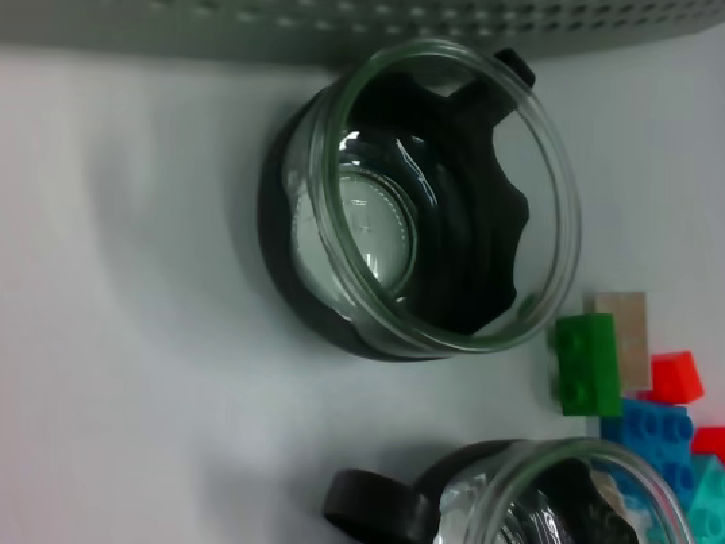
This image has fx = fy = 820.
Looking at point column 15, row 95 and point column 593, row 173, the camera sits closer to point column 15, row 95.
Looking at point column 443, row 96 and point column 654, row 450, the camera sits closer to point column 443, row 96.
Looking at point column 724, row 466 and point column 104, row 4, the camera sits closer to point column 104, row 4.
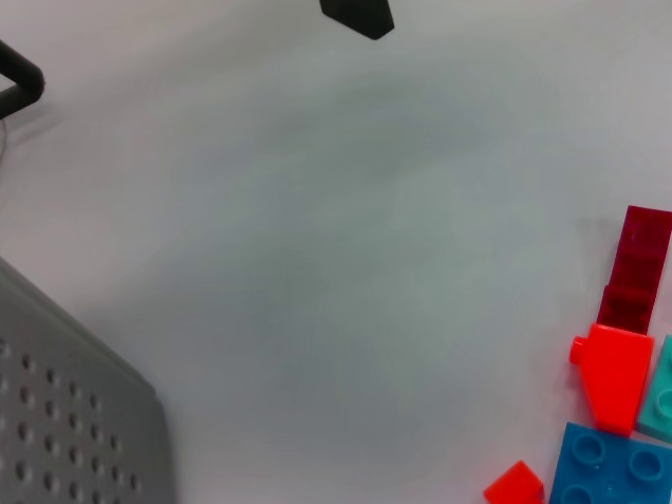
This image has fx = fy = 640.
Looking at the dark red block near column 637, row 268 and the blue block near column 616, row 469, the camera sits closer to the blue block.
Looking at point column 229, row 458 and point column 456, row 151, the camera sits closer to point column 229, row 458.
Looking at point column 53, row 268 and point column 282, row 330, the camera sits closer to point column 282, row 330.
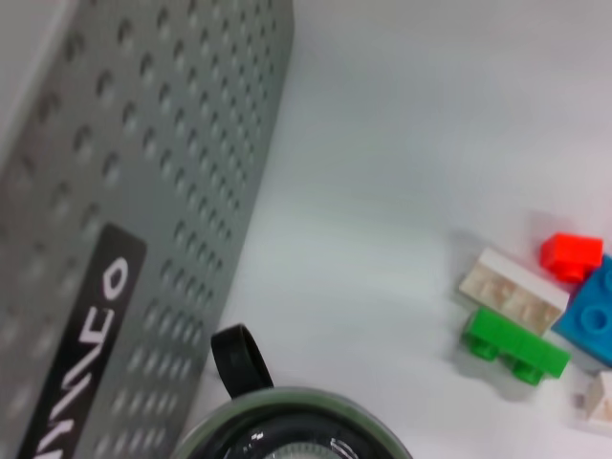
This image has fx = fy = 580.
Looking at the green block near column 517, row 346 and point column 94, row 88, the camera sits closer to point column 94, row 88.
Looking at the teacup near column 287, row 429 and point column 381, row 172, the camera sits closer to the teacup near column 287, row 429.
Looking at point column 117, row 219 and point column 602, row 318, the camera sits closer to point column 117, row 219.
